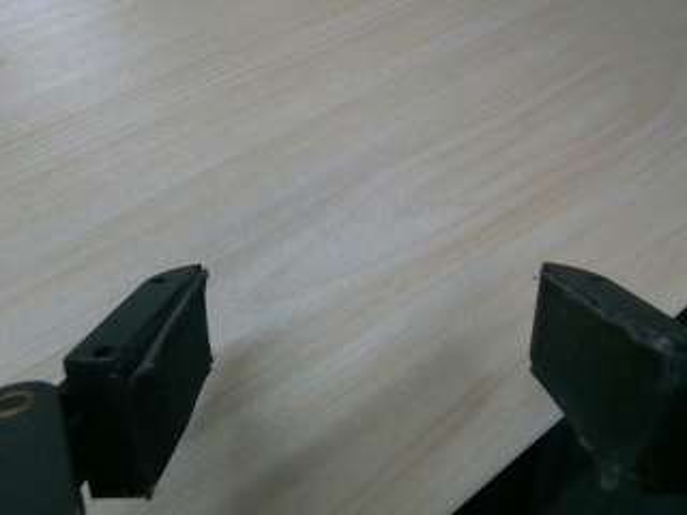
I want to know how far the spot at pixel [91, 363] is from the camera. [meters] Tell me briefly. Approximately 0.060 m.
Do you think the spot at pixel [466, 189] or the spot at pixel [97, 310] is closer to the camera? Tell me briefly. The spot at pixel [97, 310] is closer to the camera.
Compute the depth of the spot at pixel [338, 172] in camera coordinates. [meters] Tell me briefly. Somewhere near 0.141 m.
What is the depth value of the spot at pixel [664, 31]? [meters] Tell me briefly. The camera is 0.182 m from the spot at pixel [664, 31].
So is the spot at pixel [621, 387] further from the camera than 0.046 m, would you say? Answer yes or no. yes
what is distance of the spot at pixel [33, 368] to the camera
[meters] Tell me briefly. The depth is 0.109 m.
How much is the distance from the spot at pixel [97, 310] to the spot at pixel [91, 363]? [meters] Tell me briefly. Around 0.064 m, point to point.
